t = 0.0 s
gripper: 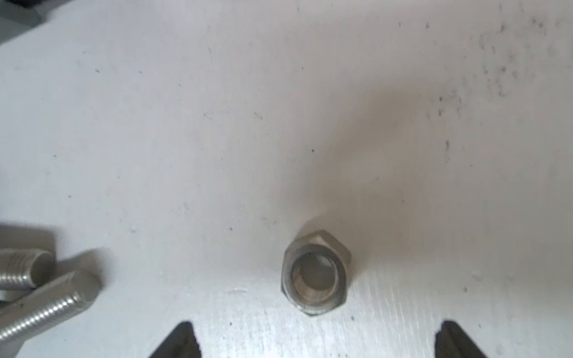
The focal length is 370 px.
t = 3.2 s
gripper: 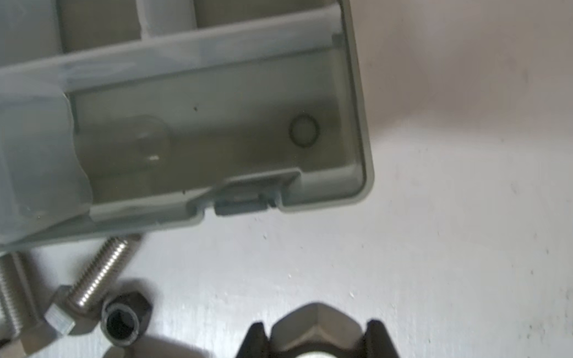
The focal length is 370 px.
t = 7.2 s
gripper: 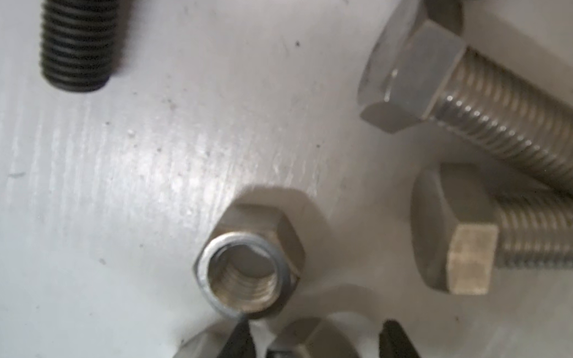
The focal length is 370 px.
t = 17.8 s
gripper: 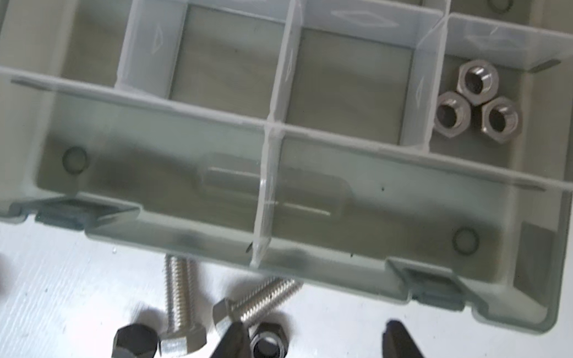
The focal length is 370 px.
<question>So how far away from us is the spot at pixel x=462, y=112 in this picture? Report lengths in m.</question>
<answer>0.208 metres</answer>
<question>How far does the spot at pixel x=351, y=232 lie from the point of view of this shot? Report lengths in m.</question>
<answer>0.224 metres</answer>
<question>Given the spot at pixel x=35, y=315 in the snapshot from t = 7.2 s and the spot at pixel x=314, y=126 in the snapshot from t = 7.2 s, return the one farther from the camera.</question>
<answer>the spot at pixel x=35, y=315 in the snapshot from t = 7.2 s</answer>
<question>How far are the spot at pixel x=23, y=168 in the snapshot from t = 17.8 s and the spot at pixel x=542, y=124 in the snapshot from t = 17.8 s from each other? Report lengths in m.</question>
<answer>0.301 metres</answer>
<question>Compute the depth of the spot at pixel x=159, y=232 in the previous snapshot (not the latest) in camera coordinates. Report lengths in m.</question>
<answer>0.106 metres</answer>
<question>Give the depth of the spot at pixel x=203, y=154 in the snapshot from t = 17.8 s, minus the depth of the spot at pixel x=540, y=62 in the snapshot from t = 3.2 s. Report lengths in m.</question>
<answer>0.060 metres</answer>
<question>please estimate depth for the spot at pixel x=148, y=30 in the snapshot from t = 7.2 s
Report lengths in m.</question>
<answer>0.086 metres</answer>
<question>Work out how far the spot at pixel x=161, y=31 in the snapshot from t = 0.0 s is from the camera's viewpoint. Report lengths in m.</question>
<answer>0.150 metres</answer>
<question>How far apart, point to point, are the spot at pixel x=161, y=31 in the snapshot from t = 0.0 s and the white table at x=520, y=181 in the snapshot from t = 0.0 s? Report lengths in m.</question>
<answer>0.148 metres</answer>
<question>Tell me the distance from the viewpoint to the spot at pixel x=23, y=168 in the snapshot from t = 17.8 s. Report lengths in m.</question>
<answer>0.231 metres</answer>
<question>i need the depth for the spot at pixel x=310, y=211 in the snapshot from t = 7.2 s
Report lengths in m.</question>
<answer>0.098 metres</answer>
